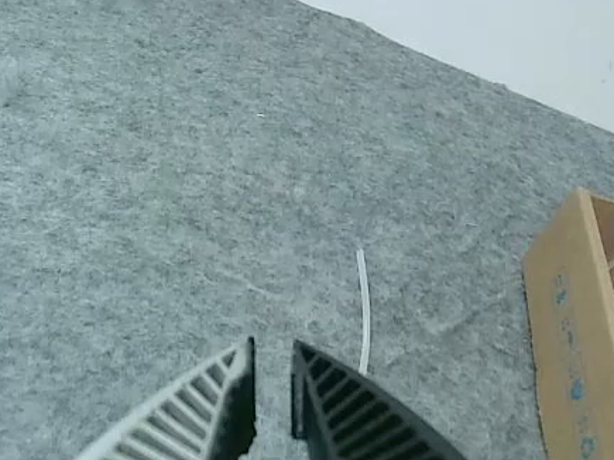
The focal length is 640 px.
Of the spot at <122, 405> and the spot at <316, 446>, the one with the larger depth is the spot at <122, 405>.
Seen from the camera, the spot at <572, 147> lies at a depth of 42 cm.
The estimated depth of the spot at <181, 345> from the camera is 25 cm.
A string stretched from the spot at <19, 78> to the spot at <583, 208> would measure 28 cm.
